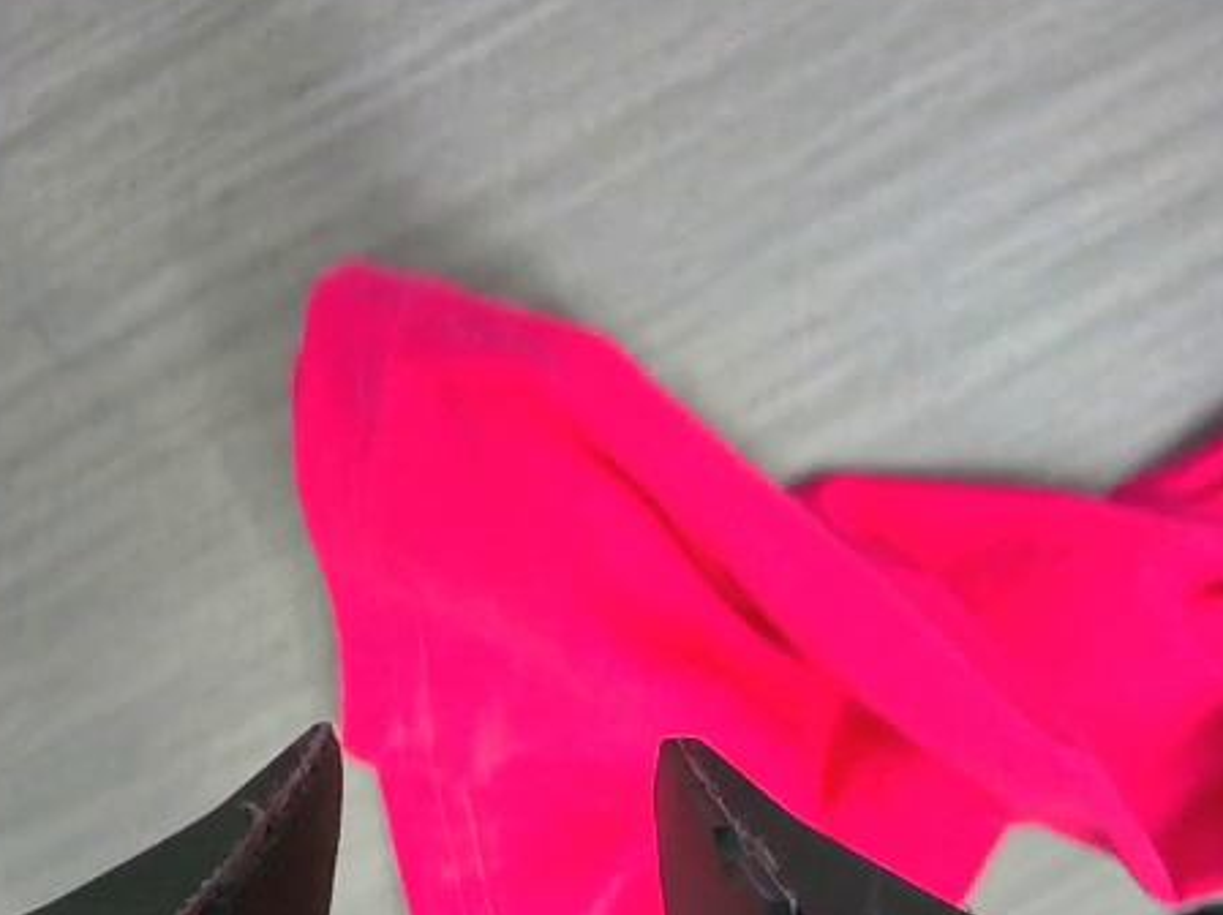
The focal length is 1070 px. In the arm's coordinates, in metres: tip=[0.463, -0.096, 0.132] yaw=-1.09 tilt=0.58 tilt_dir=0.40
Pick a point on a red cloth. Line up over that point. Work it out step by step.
Red cloth: at (1148, 668)
Where the gripper would land: (488, 591)
Gap right in the image ≈ 0.157 m
Gap up in the image ≈ -0.022 m
Image right, in the arm's axes = (cos(yaw), sin(yaw)) = (cos(-1.09), sin(-1.09)) = (0.462, -0.887)
Image up, in the arm's axes = (-sin(yaw), cos(yaw)) = (0.887, 0.462)
Move = gap right · image right + gap up · image up = 0.157 · (0.462, -0.887) + (-0.022) · (0.887, 0.462) = (0.053, -0.149) m
Target = tip + move = (0.463, -0.096) + (0.053, -0.149) = (0.516, -0.245) m
Length of the move = √(0.053² + (-0.149)²) = 0.158 m
Lined up already (within 0.02 m)? 0.158 ≥ 0.02, so no
